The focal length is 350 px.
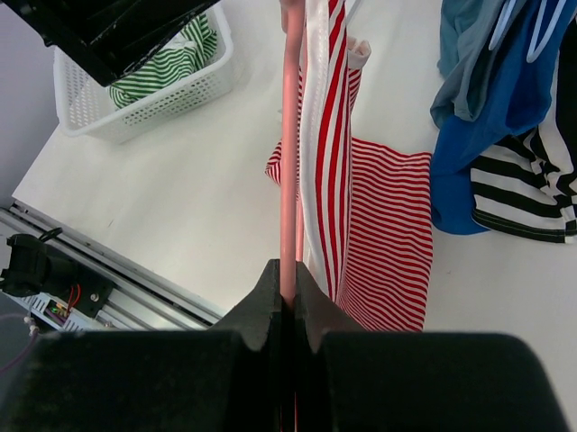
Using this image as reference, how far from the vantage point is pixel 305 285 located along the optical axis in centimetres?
10.9

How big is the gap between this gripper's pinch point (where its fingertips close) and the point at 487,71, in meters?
0.347

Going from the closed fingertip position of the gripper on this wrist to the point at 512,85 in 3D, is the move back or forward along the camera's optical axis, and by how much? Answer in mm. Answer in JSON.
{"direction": "forward", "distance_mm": 195}

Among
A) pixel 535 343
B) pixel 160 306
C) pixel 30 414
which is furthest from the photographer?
pixel 160 306

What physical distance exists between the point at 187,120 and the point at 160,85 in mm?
78

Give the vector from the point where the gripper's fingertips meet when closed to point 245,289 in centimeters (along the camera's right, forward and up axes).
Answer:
(-7.2, 41.0, -9.1)

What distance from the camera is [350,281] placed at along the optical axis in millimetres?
515

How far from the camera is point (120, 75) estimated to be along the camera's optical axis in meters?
0.183

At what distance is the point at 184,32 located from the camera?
0.666 m

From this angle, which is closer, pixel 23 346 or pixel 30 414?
pixel 30 414

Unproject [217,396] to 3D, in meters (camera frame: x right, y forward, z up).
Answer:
(-0.006, 0.030, -0.015)

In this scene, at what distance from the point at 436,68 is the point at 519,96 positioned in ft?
0.933

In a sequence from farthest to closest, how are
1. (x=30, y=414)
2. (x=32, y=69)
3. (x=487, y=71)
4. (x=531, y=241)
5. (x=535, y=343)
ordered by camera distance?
(x=32, y=69) > (x=531, y=241) > (x=535, y=343) > (x=487, y=71) > (x=30, y=414)

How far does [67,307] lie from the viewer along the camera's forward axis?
62.8 centimetres

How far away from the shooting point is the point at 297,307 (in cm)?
9.3

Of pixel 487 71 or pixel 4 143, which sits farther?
pixel 4 143

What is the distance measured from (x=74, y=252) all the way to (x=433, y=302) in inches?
24.85

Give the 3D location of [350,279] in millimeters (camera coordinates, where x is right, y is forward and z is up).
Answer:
(85, 516, -87)

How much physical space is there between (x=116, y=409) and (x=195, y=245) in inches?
23.47

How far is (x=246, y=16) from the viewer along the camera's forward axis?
0.749 metres

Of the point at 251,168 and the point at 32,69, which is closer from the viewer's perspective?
the point at 251,168

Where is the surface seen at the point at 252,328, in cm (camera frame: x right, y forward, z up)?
(-0.9, 7.8, -2.4)

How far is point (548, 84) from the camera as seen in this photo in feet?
1.078

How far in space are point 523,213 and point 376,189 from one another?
201 millimetres

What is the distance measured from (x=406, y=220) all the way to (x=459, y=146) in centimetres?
12.5

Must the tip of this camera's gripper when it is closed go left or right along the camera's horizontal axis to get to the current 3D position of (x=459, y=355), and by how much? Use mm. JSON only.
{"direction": "right", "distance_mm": 17}

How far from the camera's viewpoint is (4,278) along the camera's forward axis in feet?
1.652
